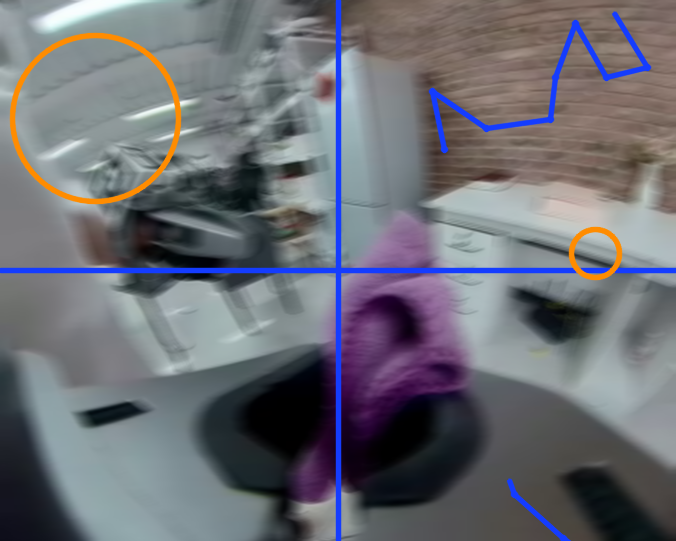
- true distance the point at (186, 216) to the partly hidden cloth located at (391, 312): 21 cm.
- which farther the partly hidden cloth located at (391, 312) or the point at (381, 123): The point at (381, 123).
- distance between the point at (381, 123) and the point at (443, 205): 59 cm.
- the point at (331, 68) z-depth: 90 cm.
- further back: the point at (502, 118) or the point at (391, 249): The point at (502, 118).
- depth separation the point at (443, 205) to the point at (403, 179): 38 cm.
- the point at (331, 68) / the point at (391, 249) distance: 137 cm.
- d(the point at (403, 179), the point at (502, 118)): 71 cm.
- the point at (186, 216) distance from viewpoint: 18 cm.
